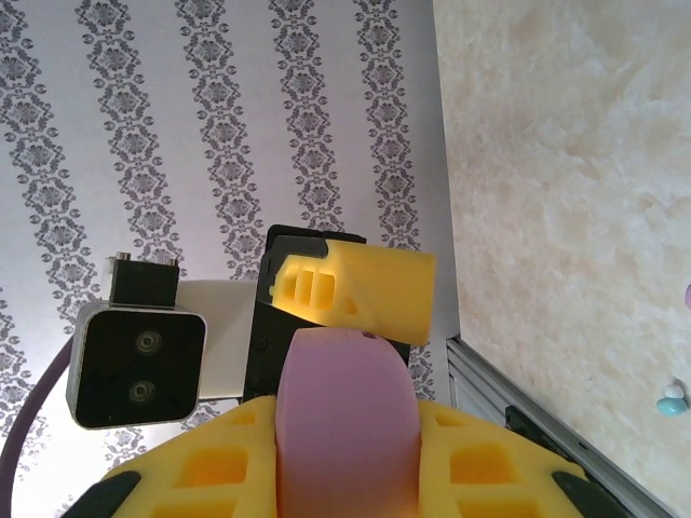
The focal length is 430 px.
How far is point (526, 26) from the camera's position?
433mm

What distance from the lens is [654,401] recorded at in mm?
358

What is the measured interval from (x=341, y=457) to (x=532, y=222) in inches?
18.55

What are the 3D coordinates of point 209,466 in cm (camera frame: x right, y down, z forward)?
(-2.3, 3.4, 7.1)

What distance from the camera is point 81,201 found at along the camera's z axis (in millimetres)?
648

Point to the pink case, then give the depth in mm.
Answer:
(346, 421), 75 mm

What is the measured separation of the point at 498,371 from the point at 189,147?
59.5 cm

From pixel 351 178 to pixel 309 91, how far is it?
156mm

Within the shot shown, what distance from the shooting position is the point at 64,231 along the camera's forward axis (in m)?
0.651

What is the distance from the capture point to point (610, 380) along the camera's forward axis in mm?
405

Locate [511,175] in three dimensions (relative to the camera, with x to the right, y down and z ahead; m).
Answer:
(0.199, -0.106, 0.508)

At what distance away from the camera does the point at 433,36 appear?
704mm

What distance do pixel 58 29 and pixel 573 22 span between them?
66.1cm

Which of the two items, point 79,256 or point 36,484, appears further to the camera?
point 36,484

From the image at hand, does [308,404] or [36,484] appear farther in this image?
[36,484]

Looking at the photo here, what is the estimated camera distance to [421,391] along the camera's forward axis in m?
0.833

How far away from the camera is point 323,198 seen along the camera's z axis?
0.723 m

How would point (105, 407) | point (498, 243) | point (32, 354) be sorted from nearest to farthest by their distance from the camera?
point (105, 407)
point (498, 243)
point (32, 354)
